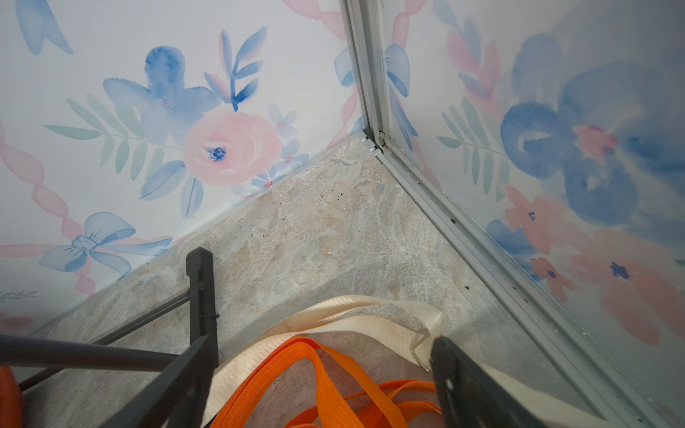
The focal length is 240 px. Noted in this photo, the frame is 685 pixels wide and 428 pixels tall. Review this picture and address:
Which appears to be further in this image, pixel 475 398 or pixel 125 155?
pixel 125 155

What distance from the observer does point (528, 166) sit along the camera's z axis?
0.671 ft

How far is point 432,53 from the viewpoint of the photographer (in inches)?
9.46

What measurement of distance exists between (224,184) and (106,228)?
0.624ft

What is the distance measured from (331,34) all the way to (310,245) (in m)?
0.273

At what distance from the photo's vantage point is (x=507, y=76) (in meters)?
0.181

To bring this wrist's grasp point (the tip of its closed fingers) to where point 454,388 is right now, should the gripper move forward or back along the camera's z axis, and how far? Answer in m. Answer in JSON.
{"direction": "back", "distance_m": 0.018}

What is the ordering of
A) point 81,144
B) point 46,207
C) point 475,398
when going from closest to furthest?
point 475,398
point 81,144
point 46,207

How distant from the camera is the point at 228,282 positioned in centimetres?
36.1

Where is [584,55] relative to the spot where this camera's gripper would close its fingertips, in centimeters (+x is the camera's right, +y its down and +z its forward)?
(14.4, -13.4, 3.9)

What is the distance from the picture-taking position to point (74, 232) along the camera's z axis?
1.195 ft

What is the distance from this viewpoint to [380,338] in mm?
257

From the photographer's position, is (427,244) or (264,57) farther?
(264,57)

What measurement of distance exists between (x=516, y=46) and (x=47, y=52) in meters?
0.417

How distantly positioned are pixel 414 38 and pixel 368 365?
1.066 feet

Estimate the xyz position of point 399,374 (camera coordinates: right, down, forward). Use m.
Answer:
(0.072, 0.148, 0.237)

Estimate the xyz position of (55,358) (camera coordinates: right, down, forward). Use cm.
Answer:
(-19.5, 9.7, 17.2)

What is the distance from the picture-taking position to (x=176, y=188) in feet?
1.258

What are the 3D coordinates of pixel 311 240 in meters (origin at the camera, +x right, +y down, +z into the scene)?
(-0.023, 0.036, 0.354)

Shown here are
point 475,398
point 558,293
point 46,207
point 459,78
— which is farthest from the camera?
point 46,207

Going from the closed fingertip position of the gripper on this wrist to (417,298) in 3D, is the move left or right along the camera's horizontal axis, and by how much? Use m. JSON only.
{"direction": "right", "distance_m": 0.102}

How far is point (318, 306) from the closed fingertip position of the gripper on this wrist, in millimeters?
202

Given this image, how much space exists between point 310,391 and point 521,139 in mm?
301

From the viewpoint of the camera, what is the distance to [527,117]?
0.184 m

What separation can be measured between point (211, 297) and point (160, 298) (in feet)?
0.359

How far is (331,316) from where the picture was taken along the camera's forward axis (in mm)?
277

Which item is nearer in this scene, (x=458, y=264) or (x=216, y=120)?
(x=458, y=264)
